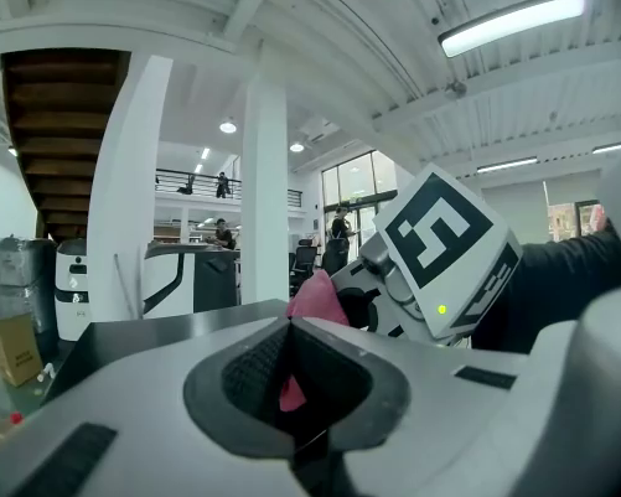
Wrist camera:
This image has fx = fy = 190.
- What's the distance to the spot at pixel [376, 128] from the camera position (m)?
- roughly 2.024 meters
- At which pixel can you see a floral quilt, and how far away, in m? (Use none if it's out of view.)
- none
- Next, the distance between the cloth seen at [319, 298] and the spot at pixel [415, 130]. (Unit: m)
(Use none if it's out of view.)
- roughly 3.094 meters
